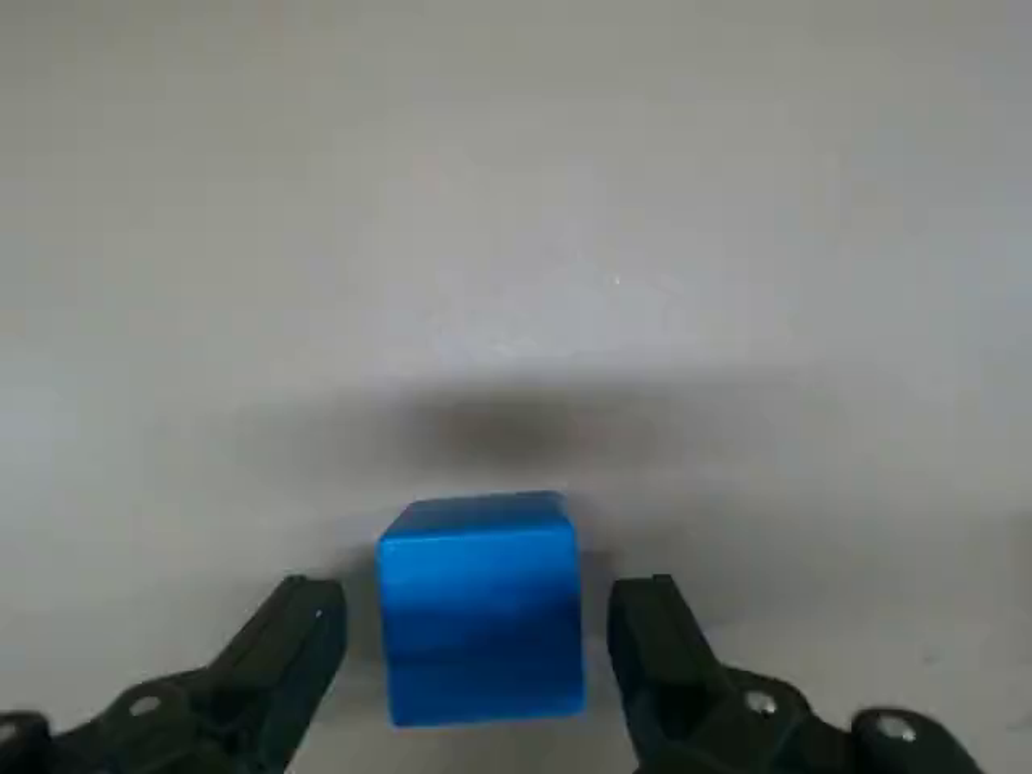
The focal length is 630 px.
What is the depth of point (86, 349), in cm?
19.9
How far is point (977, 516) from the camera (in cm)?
19.9
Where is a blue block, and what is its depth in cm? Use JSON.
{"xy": [478, 571], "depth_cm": 15.1}
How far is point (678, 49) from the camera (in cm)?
19.7
